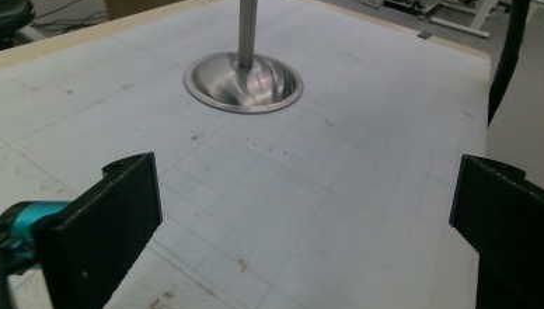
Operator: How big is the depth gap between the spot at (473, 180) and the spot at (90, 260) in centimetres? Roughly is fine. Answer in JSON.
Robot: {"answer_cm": 2}
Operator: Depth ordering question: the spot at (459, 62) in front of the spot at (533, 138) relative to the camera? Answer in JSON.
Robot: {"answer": true}
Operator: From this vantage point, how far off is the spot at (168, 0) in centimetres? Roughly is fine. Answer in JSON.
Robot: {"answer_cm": 168}
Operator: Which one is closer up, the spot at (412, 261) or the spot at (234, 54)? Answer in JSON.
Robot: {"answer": "spot at (412, 261)"}
